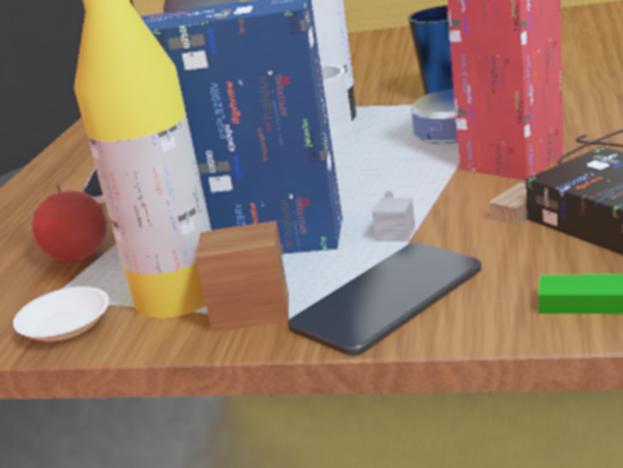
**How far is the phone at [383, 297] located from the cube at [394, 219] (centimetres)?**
11.1 centimeters

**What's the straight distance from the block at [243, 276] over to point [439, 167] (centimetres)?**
32.3 centimeters

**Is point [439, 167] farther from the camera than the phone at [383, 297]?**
yes

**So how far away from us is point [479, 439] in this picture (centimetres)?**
163.4 centimeters

